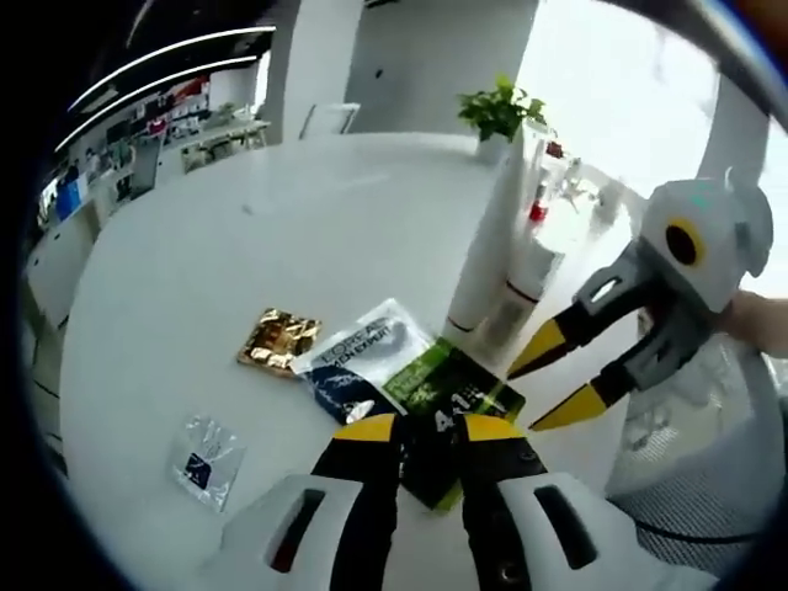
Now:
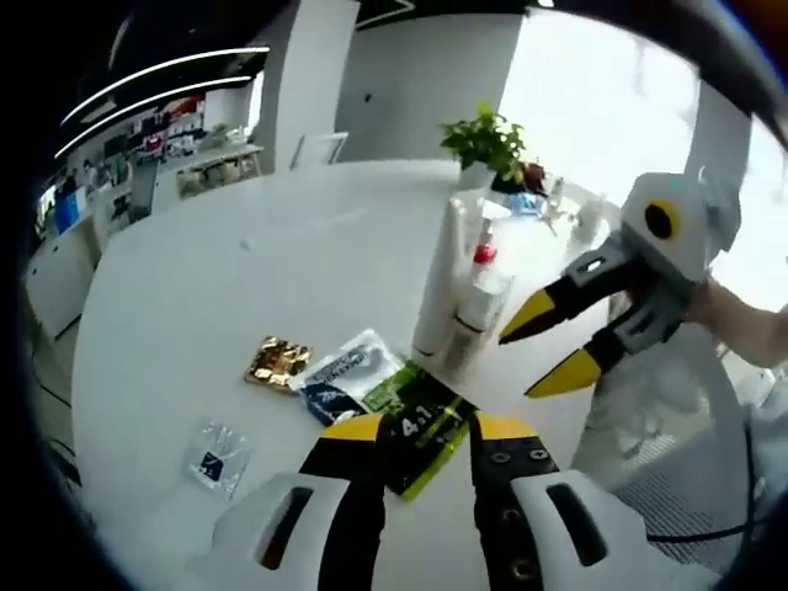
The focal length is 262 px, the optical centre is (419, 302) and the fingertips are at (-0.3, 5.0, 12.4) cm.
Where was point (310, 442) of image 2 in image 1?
[321, 440]
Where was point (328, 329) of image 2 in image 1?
[340, 300]
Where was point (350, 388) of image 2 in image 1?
[368, 371]
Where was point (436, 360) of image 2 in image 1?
[475, 336]
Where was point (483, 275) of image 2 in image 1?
[540, 233]
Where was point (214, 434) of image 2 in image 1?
[200, 430]
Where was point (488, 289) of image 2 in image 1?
[551, 247]
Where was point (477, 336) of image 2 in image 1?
[530, 307]
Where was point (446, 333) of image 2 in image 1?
[490, 304]
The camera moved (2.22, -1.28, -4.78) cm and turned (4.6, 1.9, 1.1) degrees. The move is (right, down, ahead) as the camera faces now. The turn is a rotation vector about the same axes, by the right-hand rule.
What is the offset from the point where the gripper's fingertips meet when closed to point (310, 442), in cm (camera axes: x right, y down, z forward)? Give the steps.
Match in image 1: (321, 440)
Lens distortion: too large to triangulate
Depth by eye ~ 19.0 cm
Right of the camera ~ -9.4 cm
Down from the camera ~ 12.2 cm
Offset = (right, down, depth) - fingertips = (-9.4, 12.2, 19.0) - (-0.3, 5.0, 12.4) = (-9.1, 7.2, 6.6) cm
Between the fingers? no
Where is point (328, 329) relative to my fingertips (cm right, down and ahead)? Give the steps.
Match in image 1: (340, 300)
Lens distortion: small
With the camera's turn undone = (340, 300) rotated by (-4.6, -1.9, -1.1) degrees = (330, 323)
Parallax in y = 323 - 329 = -6 px, too small to triangulate
Depth by eye ~ 29.6 cm
Right of the camera ~ -10.8 cm
Down from the camera ~ 3.1 cm
Offset = (right, down, depth) - fingertips = (-10.8, 3.1, 29.6) - (-0.3, 5.0, 12.4) = (-10.5, -1.9, 17.2) cm
Between the fingers? no
